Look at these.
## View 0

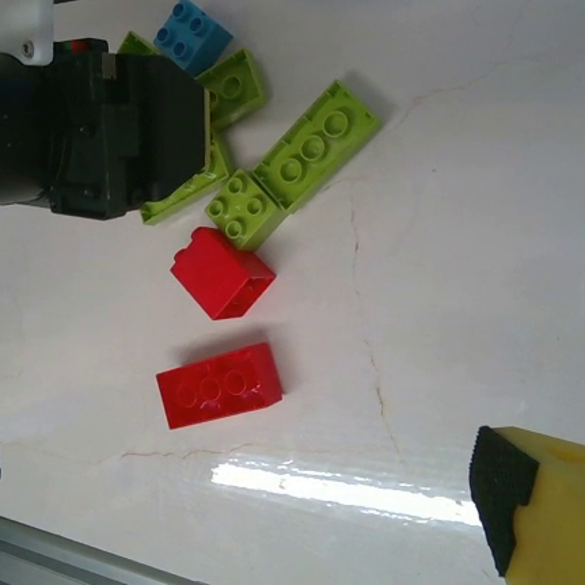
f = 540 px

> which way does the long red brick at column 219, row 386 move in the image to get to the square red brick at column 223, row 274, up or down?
Up.
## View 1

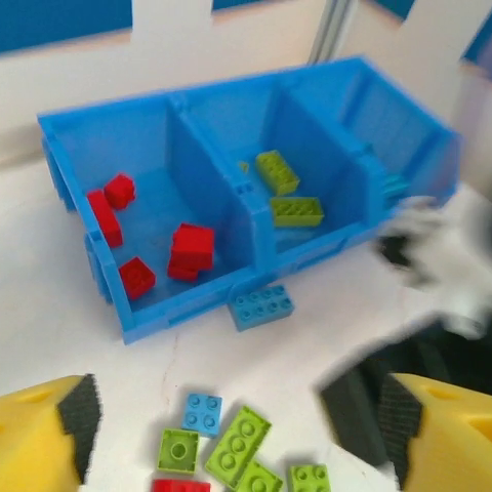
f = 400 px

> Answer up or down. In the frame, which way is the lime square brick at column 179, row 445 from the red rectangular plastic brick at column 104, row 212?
Down.
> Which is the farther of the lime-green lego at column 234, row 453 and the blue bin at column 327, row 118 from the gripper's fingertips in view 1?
The blue bin.
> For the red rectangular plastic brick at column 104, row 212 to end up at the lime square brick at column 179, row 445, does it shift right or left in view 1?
Right.
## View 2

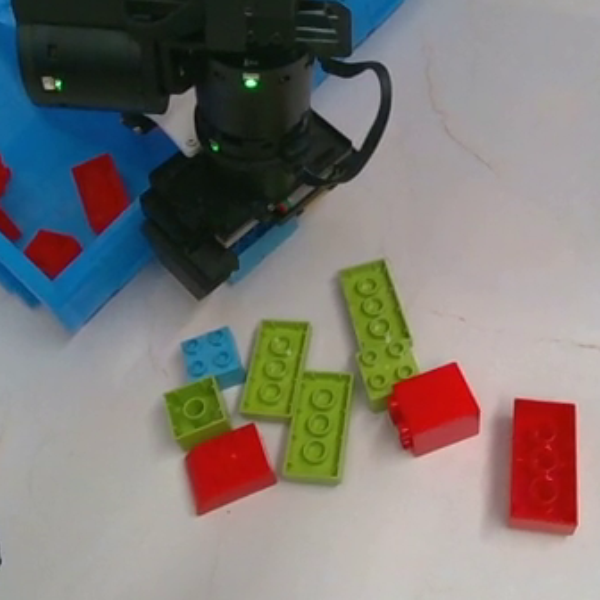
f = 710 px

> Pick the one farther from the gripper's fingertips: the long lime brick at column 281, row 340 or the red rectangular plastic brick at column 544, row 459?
The long lime brick.
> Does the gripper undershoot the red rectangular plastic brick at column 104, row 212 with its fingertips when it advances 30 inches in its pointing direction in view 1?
Nope.
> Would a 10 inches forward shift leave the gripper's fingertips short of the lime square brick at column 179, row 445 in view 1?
Nope.
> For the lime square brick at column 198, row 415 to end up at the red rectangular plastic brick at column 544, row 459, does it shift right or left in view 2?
Right.
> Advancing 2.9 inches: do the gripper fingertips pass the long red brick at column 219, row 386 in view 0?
Nope.
